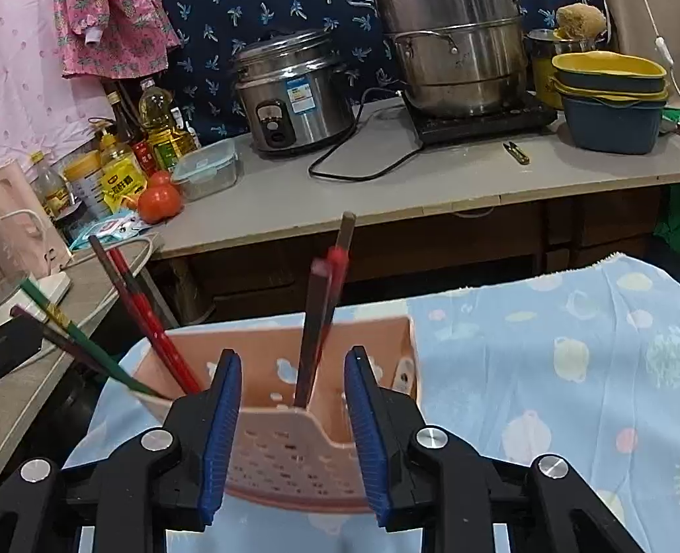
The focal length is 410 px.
Looking at this photo, what's the depth of pixel (337,132)? (Unit: cm) Return JSON. Answer: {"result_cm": 87.5}
Looking at this photo, what's the depth of pixel (312,359)? (Unit: cm) Return JSON. Answer: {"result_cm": 17.7}
Looking at this photo, what's the depth of pixel (562,286)? (Unit: cm) Return JSON. Answer: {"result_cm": 41.9}
Looking at this photo, what's the depth of pixel (152,491)? (Unit: cm) Return JSON. Answer: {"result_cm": 6.3}
Looking at this photo, what's the depth of pixel (584,528)? (Unit: cm) Return JSON. Answer: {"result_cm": 5.5}
